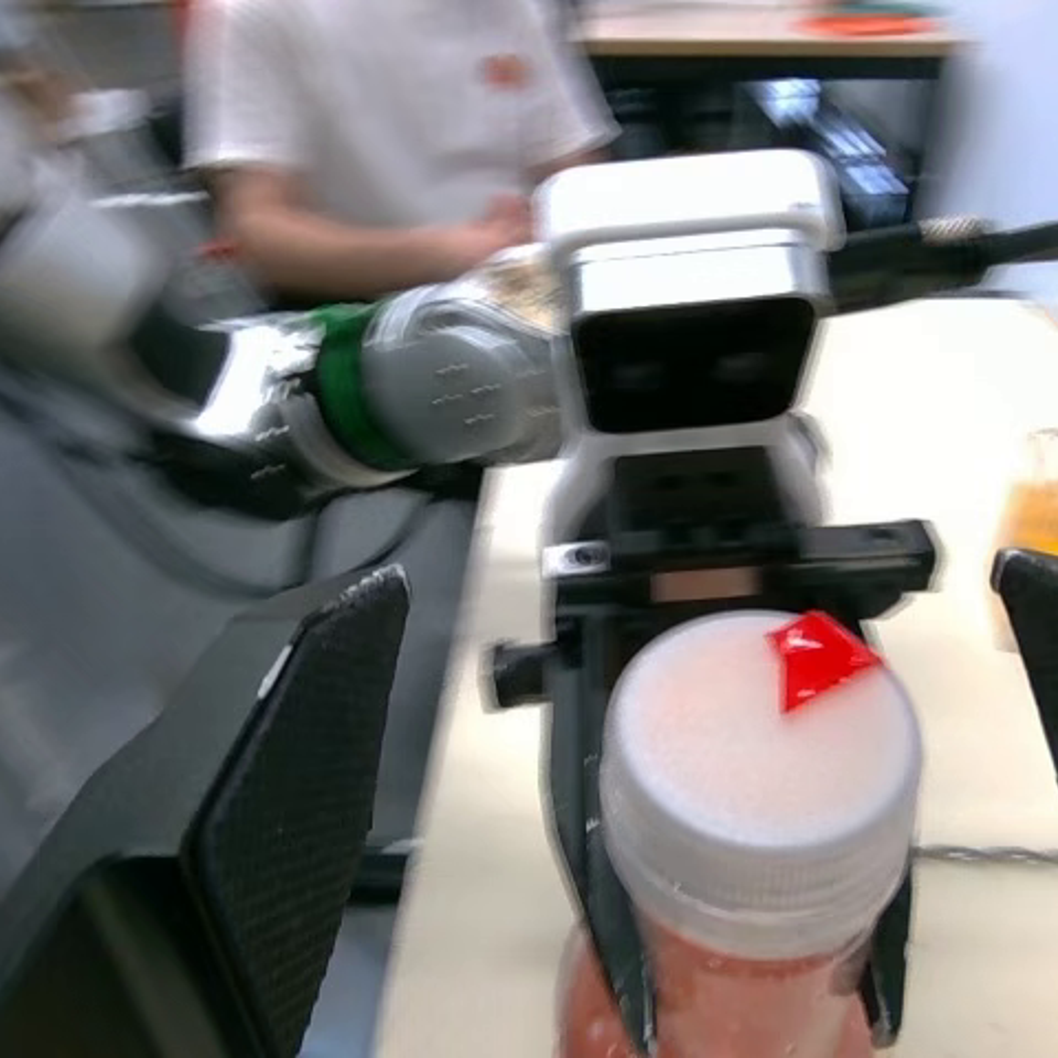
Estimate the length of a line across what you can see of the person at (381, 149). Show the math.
Actual size ~ 45.4 cm
Edges: (186, 149), (600, 149)
Apparent size = 600 - 186 = 414 px
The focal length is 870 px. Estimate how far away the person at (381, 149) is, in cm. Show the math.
Depth = focal length * actual size / apparent size = 870 * 45.4 / 414 = 95.4 cm
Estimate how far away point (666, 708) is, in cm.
9.7
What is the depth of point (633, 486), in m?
0.165
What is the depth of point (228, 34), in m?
0.839
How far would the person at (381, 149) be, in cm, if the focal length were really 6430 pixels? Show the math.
Depth = focal length * actual size / apparent size = 6430 * 45.4 / 414 = 705.1 cm
